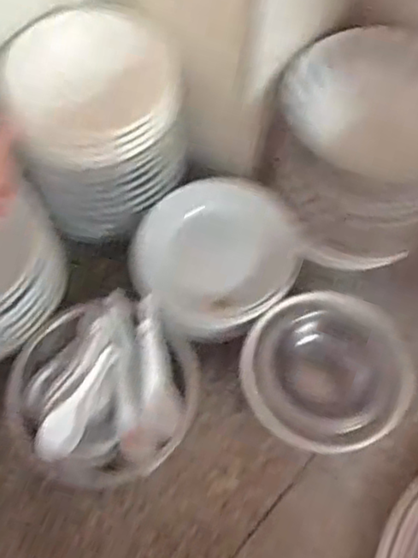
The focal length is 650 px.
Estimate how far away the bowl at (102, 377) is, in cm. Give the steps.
Endpoints: (110, 292), (110, 488)
Physical size ≈ 21.9 cm
Size in the image = 488 − 292 = 196 px
Depth = focal length × physical size / size in the image = 650 × 21.9 / 196 = 72.6 cm
